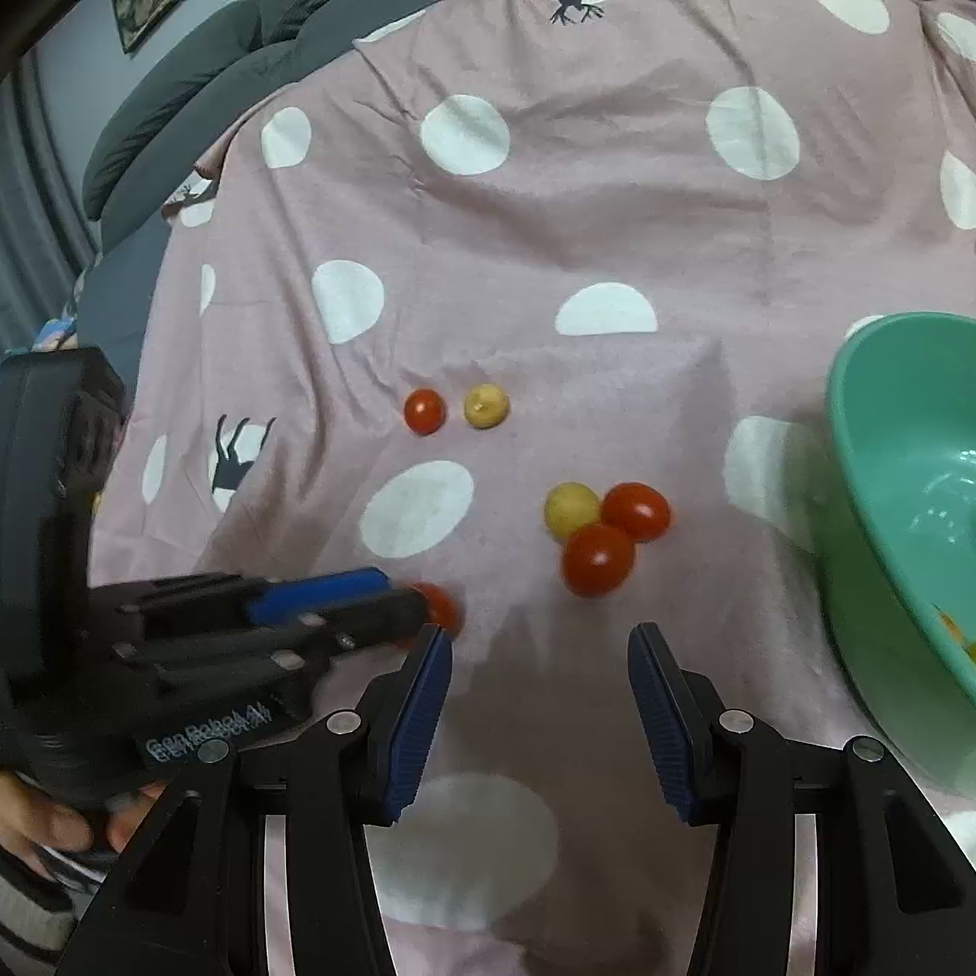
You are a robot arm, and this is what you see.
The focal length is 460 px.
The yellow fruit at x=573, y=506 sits eight inches from the camera.
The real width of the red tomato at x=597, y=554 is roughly one inch.
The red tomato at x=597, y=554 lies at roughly seven inches from the camera.
